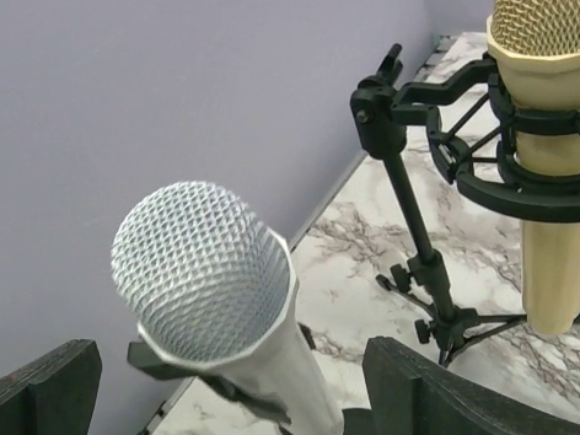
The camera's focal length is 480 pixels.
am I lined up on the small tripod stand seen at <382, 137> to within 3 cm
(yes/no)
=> no
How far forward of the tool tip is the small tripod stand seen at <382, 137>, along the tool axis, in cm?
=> 13 cm
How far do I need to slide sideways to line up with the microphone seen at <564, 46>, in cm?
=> 10 cm right
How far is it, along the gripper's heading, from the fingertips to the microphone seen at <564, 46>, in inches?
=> 3 in
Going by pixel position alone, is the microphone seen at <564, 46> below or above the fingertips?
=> above
